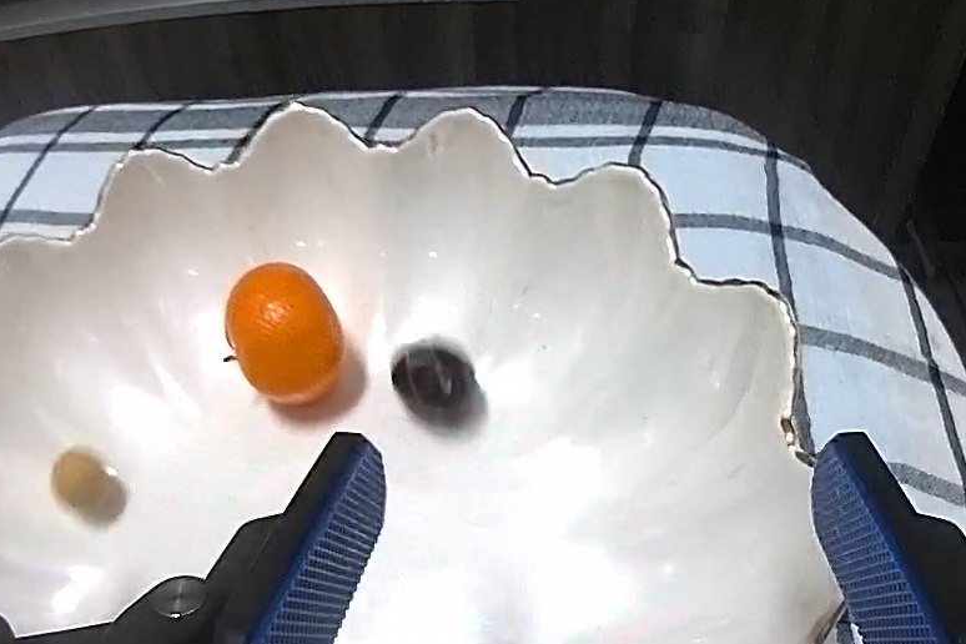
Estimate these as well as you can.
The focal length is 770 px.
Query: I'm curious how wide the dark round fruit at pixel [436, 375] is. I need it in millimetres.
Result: About 26 millimetres.
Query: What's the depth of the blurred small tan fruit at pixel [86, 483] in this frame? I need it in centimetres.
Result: About 20.0 centimetres.
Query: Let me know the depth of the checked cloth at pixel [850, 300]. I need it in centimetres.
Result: About 29.4 centimetres.
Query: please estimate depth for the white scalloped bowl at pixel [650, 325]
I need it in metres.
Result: About 0.228 metres.
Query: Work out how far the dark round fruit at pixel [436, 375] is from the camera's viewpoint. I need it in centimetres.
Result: About 24.6 centimetres.
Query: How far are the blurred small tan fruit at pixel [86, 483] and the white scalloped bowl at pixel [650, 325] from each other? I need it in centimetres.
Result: About 19.2 centimetres.
